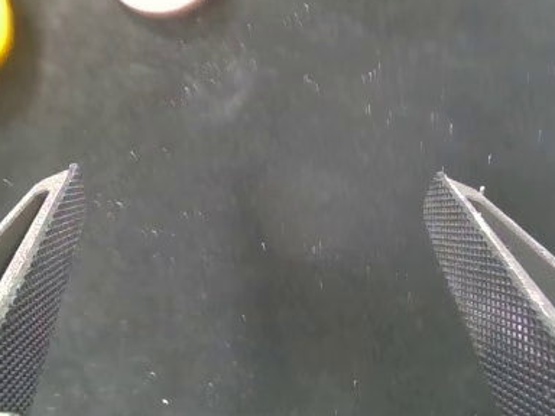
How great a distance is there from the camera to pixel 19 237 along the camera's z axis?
3.75 inches

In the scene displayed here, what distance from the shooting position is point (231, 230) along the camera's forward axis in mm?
219

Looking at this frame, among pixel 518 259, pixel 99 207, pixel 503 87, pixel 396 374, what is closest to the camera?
pixel 518 259

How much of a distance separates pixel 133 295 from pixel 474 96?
0.679 feet

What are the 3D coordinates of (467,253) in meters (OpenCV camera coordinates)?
(0.044, 0.011, 0.115)

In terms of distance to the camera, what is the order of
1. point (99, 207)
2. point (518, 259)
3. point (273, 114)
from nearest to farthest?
point (518, 259), point (99, 207), point (273, 114)

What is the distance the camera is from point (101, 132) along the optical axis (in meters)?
0.24

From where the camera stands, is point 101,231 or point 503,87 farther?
point 503,87

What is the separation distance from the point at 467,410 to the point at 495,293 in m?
0.11

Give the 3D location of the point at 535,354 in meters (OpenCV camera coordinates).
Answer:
(0.046, 0.026, 0.089)

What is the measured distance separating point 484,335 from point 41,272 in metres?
0.10

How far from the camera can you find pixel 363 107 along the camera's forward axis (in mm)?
259

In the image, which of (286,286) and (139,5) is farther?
(139,5)

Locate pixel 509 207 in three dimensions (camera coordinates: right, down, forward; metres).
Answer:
(0.109, 0.000, 0.237)

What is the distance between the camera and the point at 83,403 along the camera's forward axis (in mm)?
179

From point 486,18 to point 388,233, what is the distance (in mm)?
165

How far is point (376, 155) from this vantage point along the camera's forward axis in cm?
24.5

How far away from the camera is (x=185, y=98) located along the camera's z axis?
0.25 m

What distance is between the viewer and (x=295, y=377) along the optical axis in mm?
193

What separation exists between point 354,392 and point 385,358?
0.02 metres

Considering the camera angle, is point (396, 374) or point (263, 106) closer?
point (396, 374)

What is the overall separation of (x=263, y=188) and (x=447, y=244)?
0.12 meters

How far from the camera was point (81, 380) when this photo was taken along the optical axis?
0.18m
